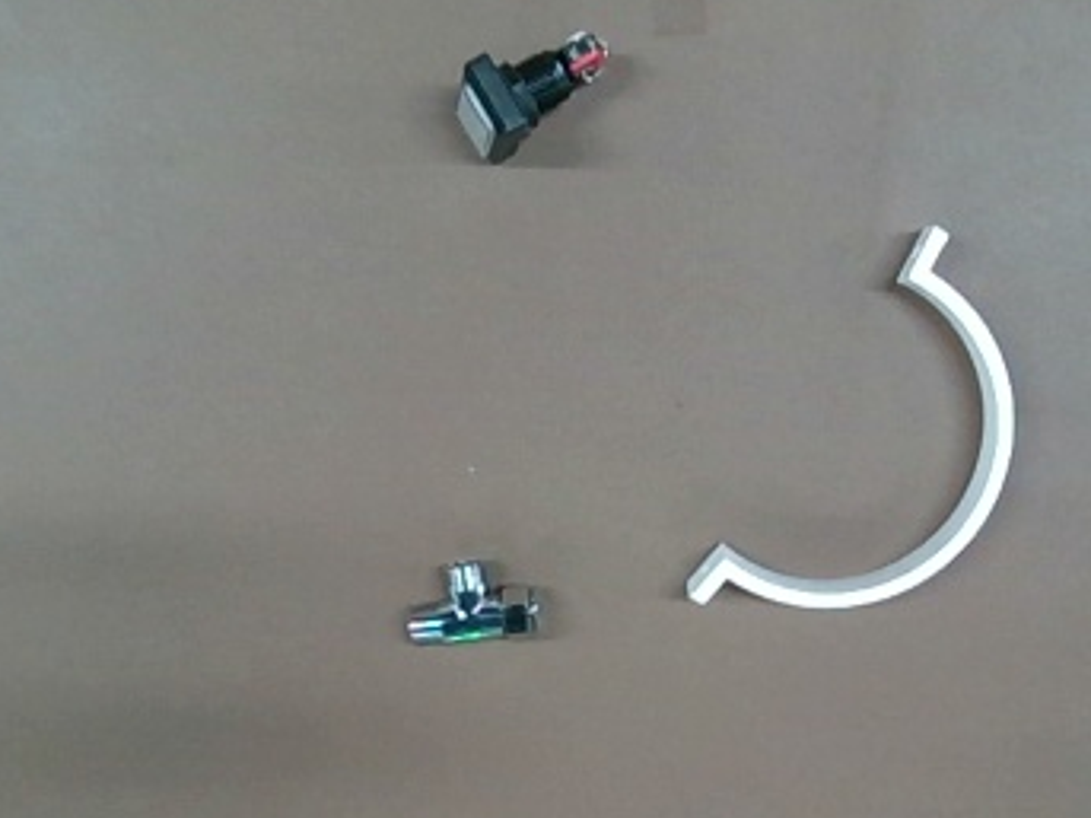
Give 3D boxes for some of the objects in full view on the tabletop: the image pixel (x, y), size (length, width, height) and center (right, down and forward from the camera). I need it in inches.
- metal tee pipe fitting: [475, 609], [2.4, 1.3, 0.7], [-1.3, 3.5, 22.5] in

